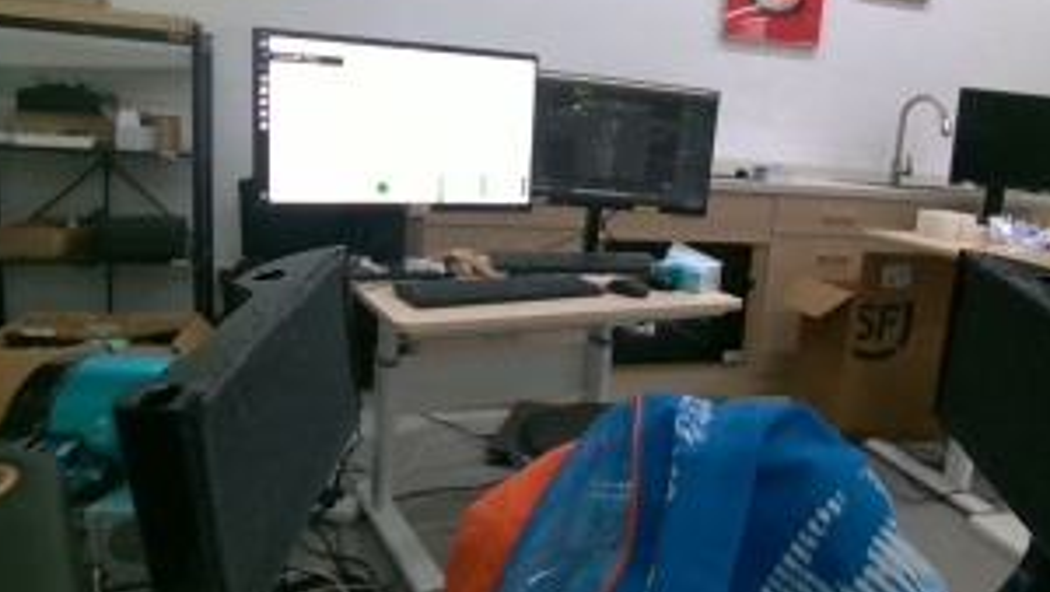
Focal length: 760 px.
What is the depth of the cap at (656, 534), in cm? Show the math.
Actual size: about 13.5 cm
Edge pixels: (456, 534), (901, 534)
Apparent size = 901 - 456 = 445 px
Depth = focal length * actual size / apparent size = 760 * 13.5 / 445 = 23.1 cm
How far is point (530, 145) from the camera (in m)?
1.765
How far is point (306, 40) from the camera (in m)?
1.512
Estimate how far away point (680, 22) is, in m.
3.191
